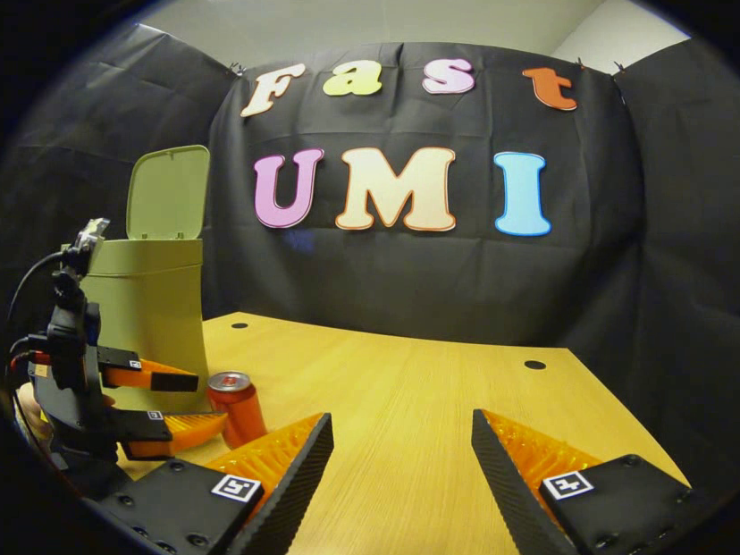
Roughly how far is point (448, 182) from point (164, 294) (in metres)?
0.743

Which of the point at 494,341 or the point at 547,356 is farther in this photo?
the point at 494,341

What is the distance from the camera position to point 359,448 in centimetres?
28.2

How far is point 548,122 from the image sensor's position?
0.660 metres

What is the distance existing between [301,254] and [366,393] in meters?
0.620

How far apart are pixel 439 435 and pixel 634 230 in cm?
80.0

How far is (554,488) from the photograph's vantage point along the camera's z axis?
0.166 feet

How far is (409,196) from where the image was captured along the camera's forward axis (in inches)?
32.07

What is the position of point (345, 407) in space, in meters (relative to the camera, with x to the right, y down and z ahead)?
(-0.038, 0.208, 0.380)

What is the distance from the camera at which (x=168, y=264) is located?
315mm

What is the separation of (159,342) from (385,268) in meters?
0.641

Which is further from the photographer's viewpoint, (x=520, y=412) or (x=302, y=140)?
(x=302, y=140)

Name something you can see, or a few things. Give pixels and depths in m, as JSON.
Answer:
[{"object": "bin", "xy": [154, 318], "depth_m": 0.288}, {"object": "can", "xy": [238, 407], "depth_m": 0.248}, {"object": "bench", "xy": [413, 426], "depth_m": 0.331}]

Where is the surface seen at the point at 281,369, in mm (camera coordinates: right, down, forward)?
(-171, 193, 518)

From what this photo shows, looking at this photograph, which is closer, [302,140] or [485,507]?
[485,507]

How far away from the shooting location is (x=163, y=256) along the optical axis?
0.995 feet

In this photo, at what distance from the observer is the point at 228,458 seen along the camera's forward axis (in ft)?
0.275

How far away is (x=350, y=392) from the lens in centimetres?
43.0
